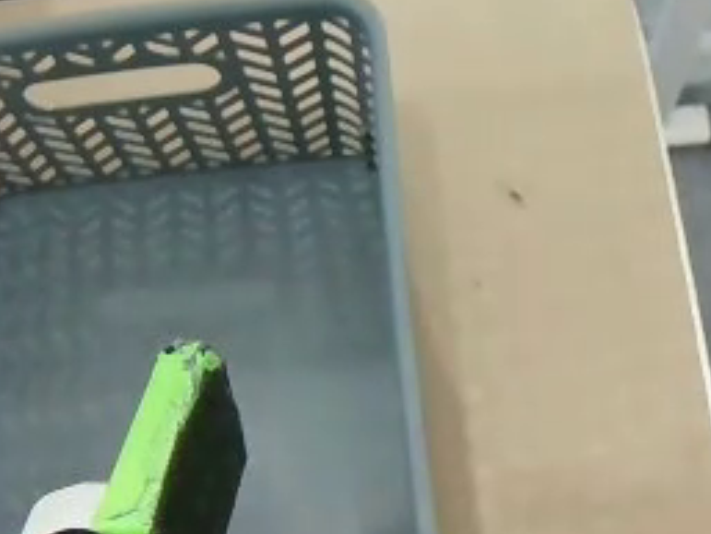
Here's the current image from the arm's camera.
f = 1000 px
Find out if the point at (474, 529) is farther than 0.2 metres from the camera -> Yes.
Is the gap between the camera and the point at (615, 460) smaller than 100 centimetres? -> Yes.
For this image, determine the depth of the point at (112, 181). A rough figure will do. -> It's about 48 centimetres away.
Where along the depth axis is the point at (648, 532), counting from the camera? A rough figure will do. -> 40 centimetres, roughly.
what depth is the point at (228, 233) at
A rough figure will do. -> The camera is 46 centimetres from the point at (228, 233).
